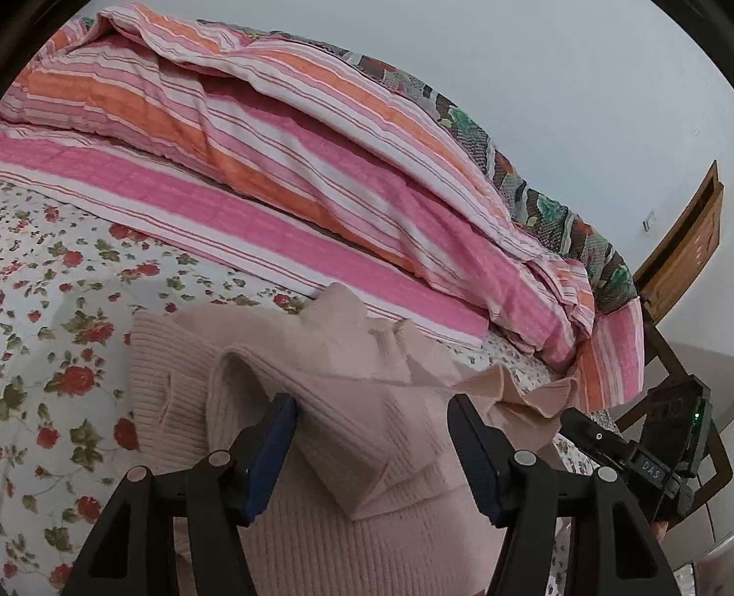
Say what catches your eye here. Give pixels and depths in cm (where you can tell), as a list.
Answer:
- pink ribbed sweater [327,544]: 9.9 cm
- floral bed sheet [58,325]

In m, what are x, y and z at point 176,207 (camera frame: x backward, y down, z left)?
(-0.250, -0.095, 0.192)

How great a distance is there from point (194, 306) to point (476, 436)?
204 mm

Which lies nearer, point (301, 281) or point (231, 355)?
point (231, 355)

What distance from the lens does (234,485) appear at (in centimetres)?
6.5

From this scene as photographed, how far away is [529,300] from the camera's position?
464 mm

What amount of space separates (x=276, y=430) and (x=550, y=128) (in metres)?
0.73

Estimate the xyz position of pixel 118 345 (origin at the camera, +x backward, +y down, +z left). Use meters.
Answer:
(-0.135, 0.025, 0.152)

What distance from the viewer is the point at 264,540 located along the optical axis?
89 mm

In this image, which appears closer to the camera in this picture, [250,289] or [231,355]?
[231,355]

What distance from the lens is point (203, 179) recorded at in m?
0.30

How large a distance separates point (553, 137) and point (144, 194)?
73.9cm

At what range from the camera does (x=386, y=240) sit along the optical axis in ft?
1.21

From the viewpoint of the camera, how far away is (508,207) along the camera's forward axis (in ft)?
1.73

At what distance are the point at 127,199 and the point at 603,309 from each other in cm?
88.9

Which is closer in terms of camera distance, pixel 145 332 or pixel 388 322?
pixel 145 332

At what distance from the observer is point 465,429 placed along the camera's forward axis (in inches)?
3.67

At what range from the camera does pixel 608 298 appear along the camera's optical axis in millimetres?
552
